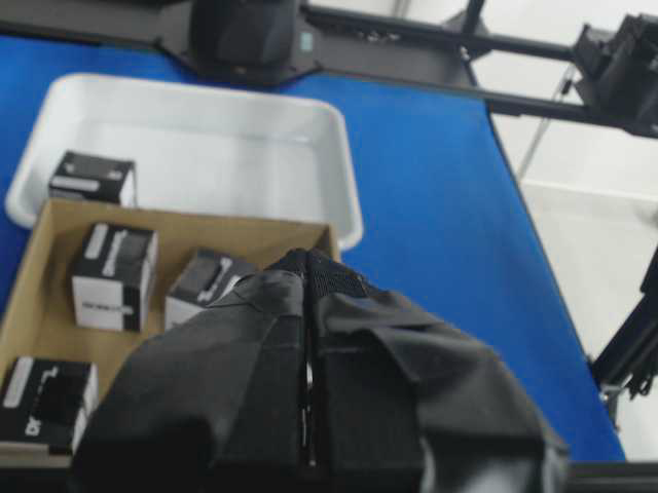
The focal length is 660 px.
Input: Let's figure out how wide the small black cube-like box at pixel column 113, row 272 is.
1. 1.3 in
2. 0.4 in
3. 2.3 in
4. 0.8 in
Output: 3
